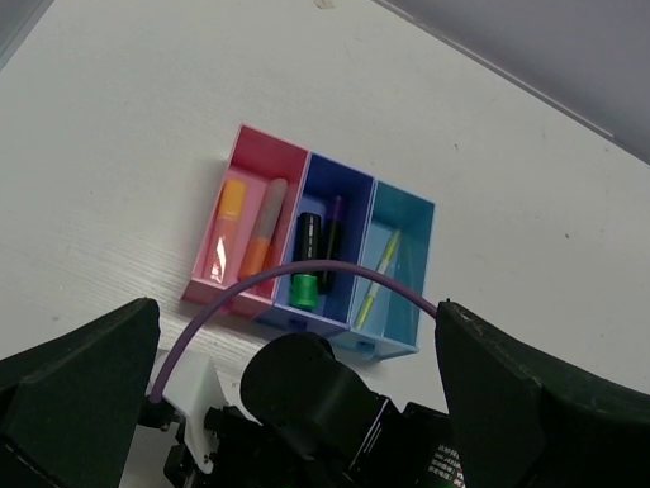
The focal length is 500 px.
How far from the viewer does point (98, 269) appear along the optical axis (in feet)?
1.502

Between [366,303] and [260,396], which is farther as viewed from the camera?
[366,303]

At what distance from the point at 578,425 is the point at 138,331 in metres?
0.106

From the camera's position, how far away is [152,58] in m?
0.553

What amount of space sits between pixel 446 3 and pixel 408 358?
51.4 centimetres

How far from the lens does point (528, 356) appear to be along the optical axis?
0.322 ft

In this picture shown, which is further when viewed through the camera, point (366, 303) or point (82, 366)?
point (366, 303)

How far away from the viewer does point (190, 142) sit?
0.536 metres

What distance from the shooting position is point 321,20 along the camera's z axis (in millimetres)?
668

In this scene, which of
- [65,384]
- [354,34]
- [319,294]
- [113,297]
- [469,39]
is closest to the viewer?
[65,384]

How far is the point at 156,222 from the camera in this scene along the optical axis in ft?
1.619

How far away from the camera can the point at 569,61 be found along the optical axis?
0.757 m

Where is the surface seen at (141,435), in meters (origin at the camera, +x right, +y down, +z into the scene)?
(-0.161, 0.168, 0.426)

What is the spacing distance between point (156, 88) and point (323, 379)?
40.8cm

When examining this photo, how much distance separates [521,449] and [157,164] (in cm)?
49.0

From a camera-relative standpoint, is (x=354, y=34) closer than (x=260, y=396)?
No

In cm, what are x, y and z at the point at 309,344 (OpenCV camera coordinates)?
(-0.9, 6.0, 29.5)

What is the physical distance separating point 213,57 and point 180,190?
0.179 m

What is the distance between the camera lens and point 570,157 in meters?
0.771

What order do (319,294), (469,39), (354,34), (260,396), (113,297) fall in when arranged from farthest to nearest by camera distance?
(469,39) > (354,34) > (319,294) > (113,297) > (260,396)

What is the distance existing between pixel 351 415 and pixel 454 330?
0.542 feet

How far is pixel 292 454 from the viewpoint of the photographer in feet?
1.047

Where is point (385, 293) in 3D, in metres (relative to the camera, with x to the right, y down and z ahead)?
(0.068, 0.056, 0.559)
